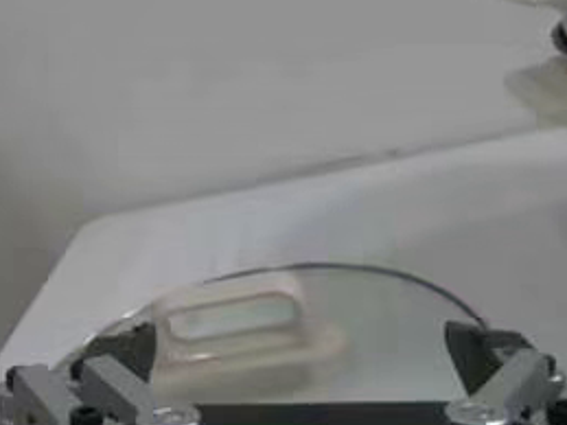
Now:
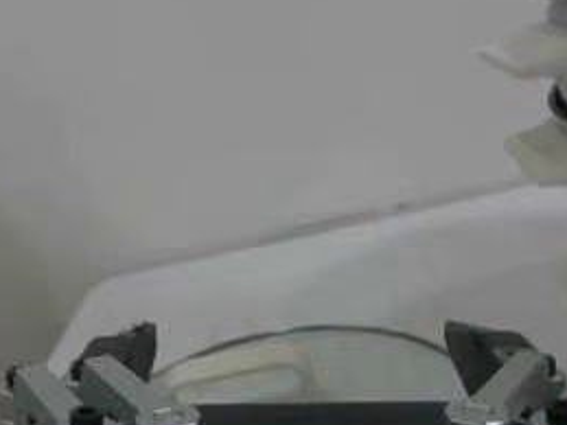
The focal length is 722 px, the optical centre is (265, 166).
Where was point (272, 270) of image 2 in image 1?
[265, 210]
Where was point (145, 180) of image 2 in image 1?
[138, 118]
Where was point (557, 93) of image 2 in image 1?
[560, 27]
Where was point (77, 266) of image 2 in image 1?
[69, 203]
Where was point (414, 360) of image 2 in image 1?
[412, 297]
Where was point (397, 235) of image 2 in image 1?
[391, 178]
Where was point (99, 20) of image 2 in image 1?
out of view
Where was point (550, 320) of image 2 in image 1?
[542, 261]
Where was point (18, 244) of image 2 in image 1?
[9, 179]
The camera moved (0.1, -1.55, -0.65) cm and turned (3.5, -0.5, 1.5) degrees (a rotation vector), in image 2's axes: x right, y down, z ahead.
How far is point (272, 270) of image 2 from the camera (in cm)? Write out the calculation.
Match in image 1: (265, 210)
Lens distortion: small
With the camera's turn undone = (265, 210) rotated by (-3.5, 0.5, -1.5) degrees = (273, 254)
Disparity in y = 254 - 270 = -16 px
Pixels from centre = 254 - 166 = 88 px
Depth = (focal length × move down - pixels from centre × move ahead) / disparity = (722 × (-1.55) - 88 × (-0.65)) / (-16) = (-1119.1 - (-57.2)) / (-16) = -1061.9 / (-16) = 66.4 cm
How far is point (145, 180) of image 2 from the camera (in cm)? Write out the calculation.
Match in image 1: (138, 118)
Lens distortion: small
With the camera's turn undone = (138, 118) rotated by (-3.5, 0.5, -1.5) degrees = (144, 165)
Disparity in y = 165 - 180 = -15 px
Pixels from centre = 165 - 166 = -1 px
Depth = (focal length × move down - pixels from centre × move ahead) / disparity = (722 × (-1.55) - (-1) × (-0.65)) / (-15) = (-1119.1 - 0.65) / (-15) = -1119.75 / (-15) = 74.7 cm
